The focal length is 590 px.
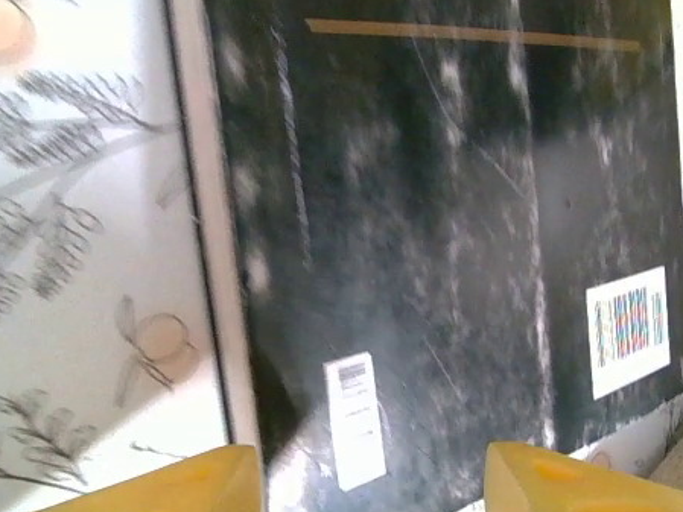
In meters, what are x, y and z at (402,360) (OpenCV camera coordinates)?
(0.013, 0.022, 0.123)

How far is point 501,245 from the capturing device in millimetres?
136

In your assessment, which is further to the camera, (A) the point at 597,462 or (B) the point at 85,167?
(A) the point at 597,462

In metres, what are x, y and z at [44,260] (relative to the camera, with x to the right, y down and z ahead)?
(-0.051, 0.001, 0.103)

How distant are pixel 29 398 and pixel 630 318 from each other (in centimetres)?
14.8

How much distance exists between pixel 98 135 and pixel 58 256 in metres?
0.02

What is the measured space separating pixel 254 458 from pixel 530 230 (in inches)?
3.40

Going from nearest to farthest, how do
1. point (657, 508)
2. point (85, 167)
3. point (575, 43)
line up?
point (657, 508), point (85, 167), point (575, 43)

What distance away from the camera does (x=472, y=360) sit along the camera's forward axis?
13.3cm

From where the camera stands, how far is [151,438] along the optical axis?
4.45 inches

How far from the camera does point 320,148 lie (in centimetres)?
11.1

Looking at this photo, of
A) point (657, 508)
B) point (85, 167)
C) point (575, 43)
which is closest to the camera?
point (657, 508)

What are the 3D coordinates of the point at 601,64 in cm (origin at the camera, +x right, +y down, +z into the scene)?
(6.9, -5.0, 15.2)

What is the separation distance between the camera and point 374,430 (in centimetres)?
12.0

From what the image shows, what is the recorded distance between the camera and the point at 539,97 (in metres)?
0.14

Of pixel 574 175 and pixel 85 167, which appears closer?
pixel 85 167

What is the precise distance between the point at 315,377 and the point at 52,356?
1.83 inches

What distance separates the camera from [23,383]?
0.335 ft

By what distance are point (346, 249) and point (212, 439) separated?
0.05 metres

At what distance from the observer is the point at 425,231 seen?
125 millimetres

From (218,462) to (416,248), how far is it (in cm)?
6.0

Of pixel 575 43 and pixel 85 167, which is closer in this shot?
pixel 85 167

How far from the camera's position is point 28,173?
0.10 m
